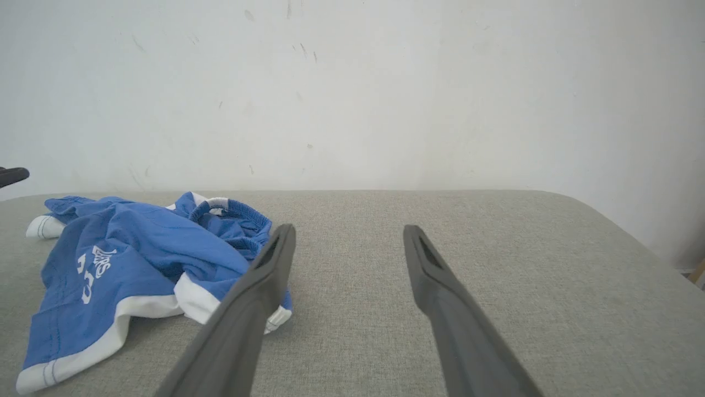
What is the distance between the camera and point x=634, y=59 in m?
about 0.414 meters

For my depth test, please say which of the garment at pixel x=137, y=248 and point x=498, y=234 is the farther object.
point x=498, y=234

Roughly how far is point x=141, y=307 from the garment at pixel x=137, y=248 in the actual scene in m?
about 0.069 meters

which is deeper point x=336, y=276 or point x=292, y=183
point x=292, y=183

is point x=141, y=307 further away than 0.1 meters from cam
yes

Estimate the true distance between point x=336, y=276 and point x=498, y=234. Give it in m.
about 0.204 meters

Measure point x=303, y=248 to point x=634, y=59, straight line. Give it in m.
about 0.600 meters

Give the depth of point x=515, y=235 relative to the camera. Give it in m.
about 0.323 meters

